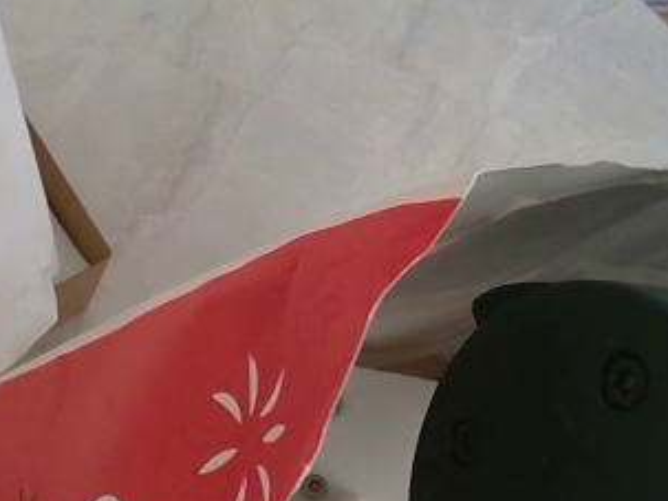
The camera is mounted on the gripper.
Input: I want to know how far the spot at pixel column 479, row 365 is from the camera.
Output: Maybe 4.7 inches.
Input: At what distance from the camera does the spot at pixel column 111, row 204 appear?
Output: Roughly 16.4 inches.
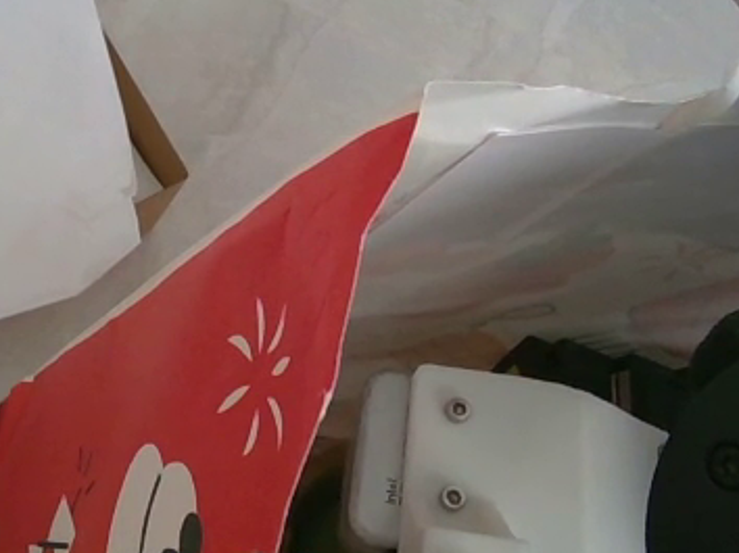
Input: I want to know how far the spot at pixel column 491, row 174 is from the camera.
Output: Maybe 5.5 inches.
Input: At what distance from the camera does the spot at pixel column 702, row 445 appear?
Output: Roughly 4.7 inches.
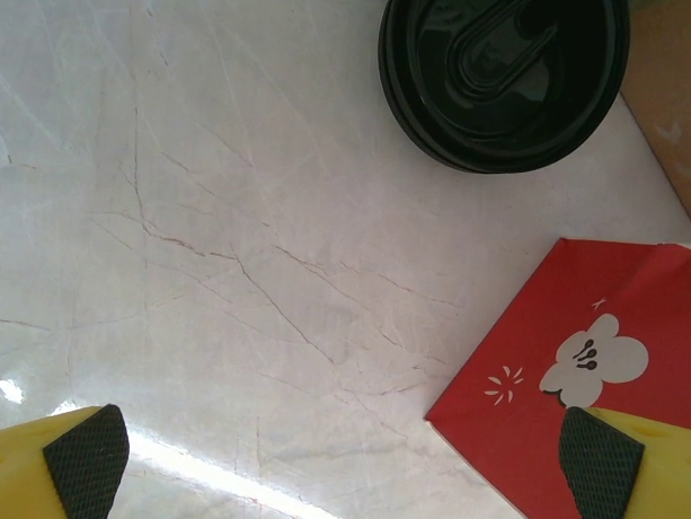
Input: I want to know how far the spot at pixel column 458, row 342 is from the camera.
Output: Maybe 8.0 inches.
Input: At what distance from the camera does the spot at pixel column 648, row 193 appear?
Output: Roughly 8.8 inches.
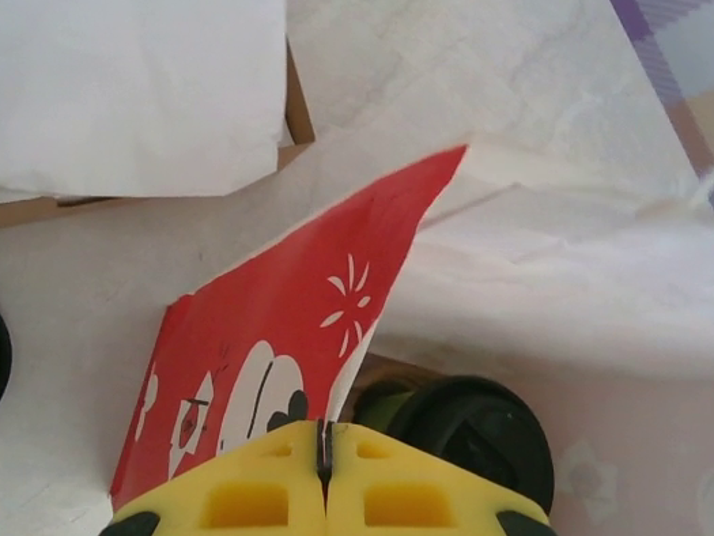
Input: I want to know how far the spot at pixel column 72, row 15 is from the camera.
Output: Maybe 10.4 inches.
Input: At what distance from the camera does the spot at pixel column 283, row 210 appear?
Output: Roughly 14.0 inches.
